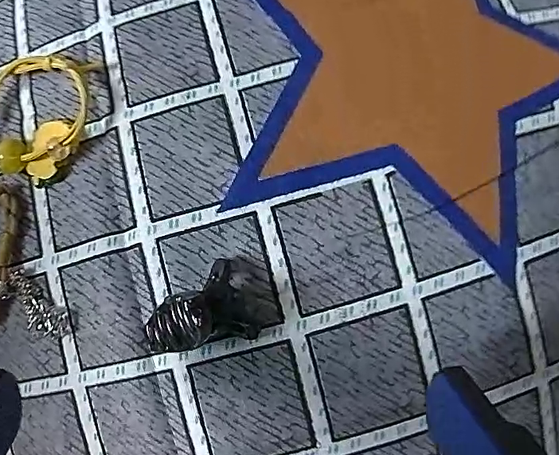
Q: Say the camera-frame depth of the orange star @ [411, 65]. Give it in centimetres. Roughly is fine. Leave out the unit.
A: 17
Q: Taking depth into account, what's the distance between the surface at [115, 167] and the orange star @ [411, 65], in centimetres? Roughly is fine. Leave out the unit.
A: 11
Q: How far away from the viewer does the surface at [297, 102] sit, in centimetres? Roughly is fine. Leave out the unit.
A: 16
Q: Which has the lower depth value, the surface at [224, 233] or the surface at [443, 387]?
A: surface at [443, 387]
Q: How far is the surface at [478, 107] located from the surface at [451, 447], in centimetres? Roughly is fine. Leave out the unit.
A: 12
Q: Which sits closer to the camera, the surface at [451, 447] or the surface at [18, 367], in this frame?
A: surface at [451, 447]
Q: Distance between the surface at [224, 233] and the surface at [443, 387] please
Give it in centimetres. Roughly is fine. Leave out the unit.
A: 9
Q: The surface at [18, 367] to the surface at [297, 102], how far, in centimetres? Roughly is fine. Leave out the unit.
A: 14
